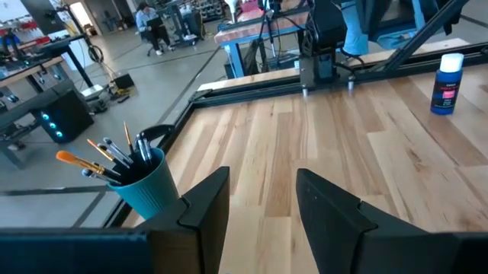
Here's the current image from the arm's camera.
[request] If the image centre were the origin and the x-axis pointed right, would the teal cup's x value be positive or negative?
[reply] Negative.
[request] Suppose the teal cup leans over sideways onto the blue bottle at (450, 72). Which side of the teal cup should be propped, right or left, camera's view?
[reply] Right.
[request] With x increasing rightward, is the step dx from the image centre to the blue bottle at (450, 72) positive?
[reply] Yes.
